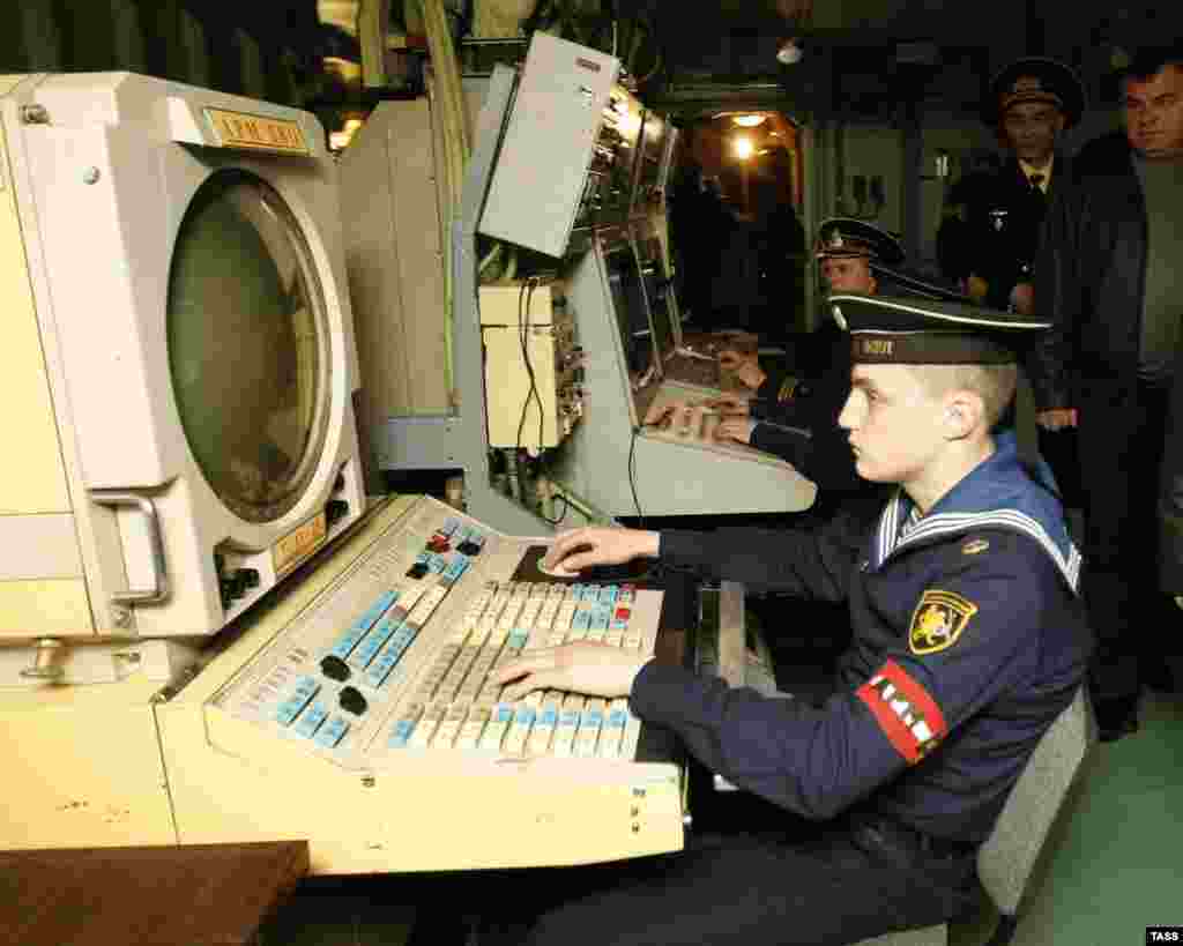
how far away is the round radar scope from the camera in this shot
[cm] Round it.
184
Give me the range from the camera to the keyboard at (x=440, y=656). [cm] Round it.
192
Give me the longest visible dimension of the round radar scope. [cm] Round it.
41
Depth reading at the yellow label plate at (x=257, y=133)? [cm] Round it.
178
